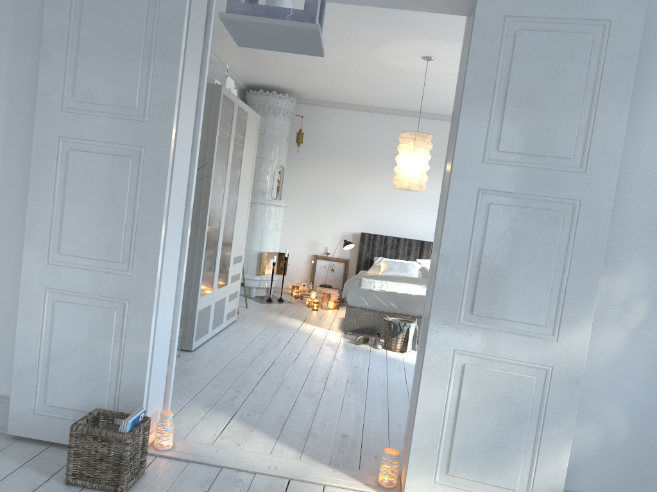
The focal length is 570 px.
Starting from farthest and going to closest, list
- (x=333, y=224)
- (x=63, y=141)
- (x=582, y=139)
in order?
(x=333, y=224), (x=63, y=141), (x=582, y=139)

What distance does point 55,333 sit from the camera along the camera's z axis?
8.91ft

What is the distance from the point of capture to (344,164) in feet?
26.8

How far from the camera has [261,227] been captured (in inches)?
299

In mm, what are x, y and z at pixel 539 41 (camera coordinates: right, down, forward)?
(883, -900, 2384)

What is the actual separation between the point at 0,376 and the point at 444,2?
2802 mm

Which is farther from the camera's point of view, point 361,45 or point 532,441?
point 361,45

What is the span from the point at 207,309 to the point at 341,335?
5.42 feet

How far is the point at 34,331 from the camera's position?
273 cm

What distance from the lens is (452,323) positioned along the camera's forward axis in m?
2.53

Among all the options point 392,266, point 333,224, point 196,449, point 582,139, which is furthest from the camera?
point 333,224

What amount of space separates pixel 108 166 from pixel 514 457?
225 cm

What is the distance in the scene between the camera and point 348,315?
6.09 m

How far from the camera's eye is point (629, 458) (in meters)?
2.58

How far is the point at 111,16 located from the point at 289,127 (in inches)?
205

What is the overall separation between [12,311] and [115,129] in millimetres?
1056

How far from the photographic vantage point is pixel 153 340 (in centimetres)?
277

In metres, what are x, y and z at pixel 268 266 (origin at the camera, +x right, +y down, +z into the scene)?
(-0.83, 0.14, 7.85)

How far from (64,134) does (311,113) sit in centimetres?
579

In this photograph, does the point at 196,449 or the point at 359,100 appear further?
the point at 359,100

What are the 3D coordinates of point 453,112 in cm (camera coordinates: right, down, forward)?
(62, -72, 282)

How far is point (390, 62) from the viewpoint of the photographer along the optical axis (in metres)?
5.59

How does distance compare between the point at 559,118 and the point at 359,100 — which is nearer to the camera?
the point at 559,118
